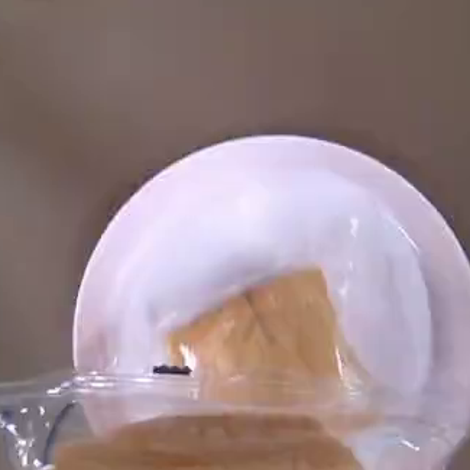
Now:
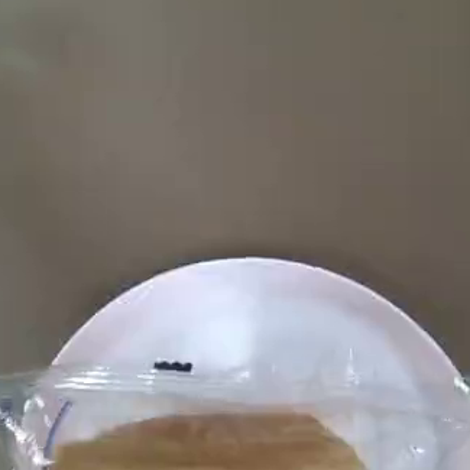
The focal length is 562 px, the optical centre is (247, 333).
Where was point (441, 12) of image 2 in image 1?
out of view
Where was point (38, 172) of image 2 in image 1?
[49, 105]
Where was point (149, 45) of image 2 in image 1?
out of view
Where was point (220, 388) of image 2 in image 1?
[241, 264]
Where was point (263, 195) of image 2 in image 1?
[253, 92]
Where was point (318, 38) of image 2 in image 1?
out of view
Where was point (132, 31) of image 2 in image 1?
out of view
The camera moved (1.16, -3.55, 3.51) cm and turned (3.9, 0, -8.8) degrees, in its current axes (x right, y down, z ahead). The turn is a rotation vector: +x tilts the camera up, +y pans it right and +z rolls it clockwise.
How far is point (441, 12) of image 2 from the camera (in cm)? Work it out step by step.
In image 1: out of view, so can't triangulate
Estimated depth ~ 22.9 cm
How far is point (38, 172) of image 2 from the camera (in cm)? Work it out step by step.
In image 1: (49, 105)
Lens distortion: small
Corrected for the turn = (49, 105) rotated by (-3.9, 0, 8.8) degrees = (88, 122)
Shift in x = 88 - 38 = 50 px
Pixels from centre = 88 - 247 = -159 px
Depth = (focal length * move right - pixels from centre * move ahead) / shift = (562 * 1.16 - (-159) * 3.51) / 50 = (651.92 - (-558.09)) / 50 = 1210.01 / 50 = 24.2 cm
